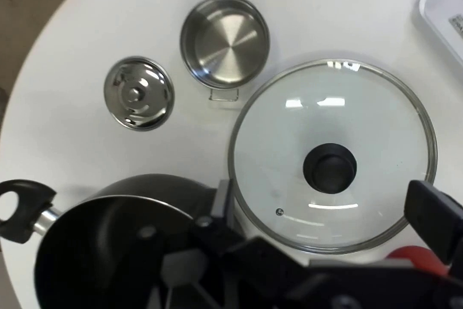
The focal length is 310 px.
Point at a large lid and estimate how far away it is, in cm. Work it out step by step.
Pixel: (334, 142)
Endpoints: (279, 241), (383, 70)
Span in the image = sqrt((383 - 279)^2 + (241 - 70)^2) = 200 px
Real span: about 25.6 cm
Depth = focal length * real span / span in the image = 310 * 25.6 / 200 = 39.7 cm
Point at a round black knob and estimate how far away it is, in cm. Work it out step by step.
Pixel: (330, 161)
Endpoints: (303, 168), (356, 168)
Span in the image = 356 - 303 = 53 px
Real span: about 6.7 cm
Depth = focal length * real span / span in the image = 310 * 6.7 / 53 = 39.2 cm
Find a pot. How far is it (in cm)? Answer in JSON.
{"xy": [142, 196], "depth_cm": 32.4}
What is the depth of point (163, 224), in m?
0.449
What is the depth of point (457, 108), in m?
0.373
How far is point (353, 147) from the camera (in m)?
0.395
